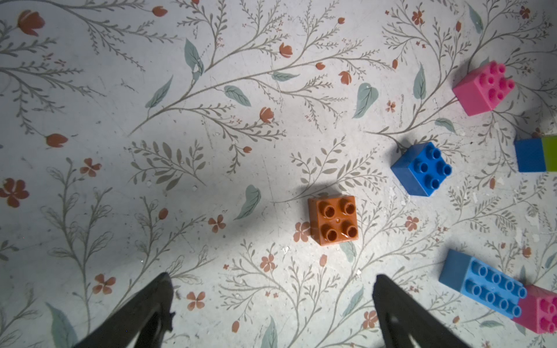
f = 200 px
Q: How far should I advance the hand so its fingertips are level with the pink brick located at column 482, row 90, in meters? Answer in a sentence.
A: Only counting the approach direction, the pink brick located at column 482, row 90 is forward of the fingertip plane by 0.125m.
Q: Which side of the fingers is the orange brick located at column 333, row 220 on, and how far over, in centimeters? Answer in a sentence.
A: The sideways correction needed to align the end effector with the orange brick located at column 333, row 220 is 4.1cm right.
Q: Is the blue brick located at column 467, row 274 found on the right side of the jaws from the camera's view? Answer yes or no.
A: Yes.
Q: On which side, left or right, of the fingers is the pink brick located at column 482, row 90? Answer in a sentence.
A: Relative to the end effector, the pink brick located at column 482, row 90 falls on the right.
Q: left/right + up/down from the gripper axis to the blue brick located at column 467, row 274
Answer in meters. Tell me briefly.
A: It's 0.163m right and 0.061m down.
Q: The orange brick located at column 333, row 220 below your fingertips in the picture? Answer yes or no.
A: No.
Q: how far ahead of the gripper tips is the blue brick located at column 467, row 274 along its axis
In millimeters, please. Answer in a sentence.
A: In the pointing direction, the distance still to close between the jaws and the blue brick located at column 467, row 274 is 51mm.
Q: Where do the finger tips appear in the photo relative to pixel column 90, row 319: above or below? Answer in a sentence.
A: The finger tips appear above pixel column 90, row 319 in the photo.
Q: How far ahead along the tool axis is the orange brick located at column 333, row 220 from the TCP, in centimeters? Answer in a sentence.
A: The orange brick located at column 333, row 220 lies ahead of the gripper tips, along the gripper axis, by 5.2cm.
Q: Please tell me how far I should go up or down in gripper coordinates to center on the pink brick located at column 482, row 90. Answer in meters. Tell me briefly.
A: Shift 0.072m up.
